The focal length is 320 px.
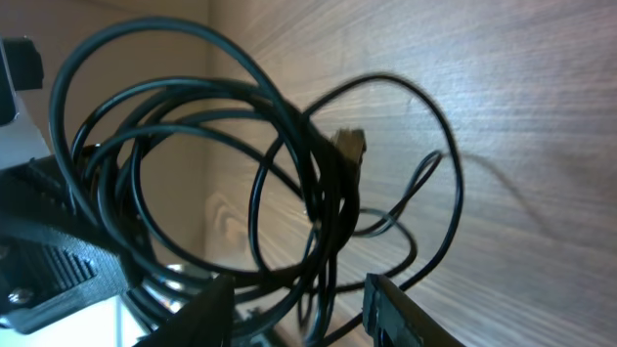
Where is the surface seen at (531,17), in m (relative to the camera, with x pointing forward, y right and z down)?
(0.203, 0.143, -0.100)

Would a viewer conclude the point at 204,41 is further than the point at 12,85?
Yes

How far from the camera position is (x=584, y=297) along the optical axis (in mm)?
183

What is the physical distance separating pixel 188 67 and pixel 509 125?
838mm

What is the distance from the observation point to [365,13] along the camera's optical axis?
33.3cm

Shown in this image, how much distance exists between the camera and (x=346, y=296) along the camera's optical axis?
370 millimetres

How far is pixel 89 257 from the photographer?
10.6cm

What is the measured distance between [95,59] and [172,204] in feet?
1.338

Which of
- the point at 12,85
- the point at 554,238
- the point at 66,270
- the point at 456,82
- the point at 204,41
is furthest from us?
the point at 204,41

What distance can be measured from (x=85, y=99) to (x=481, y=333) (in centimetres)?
88.2

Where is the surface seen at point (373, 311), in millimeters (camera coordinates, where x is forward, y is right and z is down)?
(88, 18, 38)

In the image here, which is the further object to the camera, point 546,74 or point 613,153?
point 546,74

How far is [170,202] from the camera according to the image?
0.878 m

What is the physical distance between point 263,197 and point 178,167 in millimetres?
427

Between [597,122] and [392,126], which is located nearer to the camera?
[597,122]

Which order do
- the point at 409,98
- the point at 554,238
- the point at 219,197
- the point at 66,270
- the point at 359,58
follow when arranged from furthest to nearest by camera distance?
the point at 219,197
the point at 359,58
the point at 409,98
the point at 554,238
the point at 66,270

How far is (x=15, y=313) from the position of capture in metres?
0.122

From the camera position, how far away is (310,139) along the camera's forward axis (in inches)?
4.50

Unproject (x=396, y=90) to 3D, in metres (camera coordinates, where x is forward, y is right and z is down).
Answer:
(0.299, 0.083, -0.078)

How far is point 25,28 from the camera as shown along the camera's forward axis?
0.677 metres

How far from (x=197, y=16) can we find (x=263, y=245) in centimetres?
66.8

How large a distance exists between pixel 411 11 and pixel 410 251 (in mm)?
216

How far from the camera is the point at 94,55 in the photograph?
74.3cm
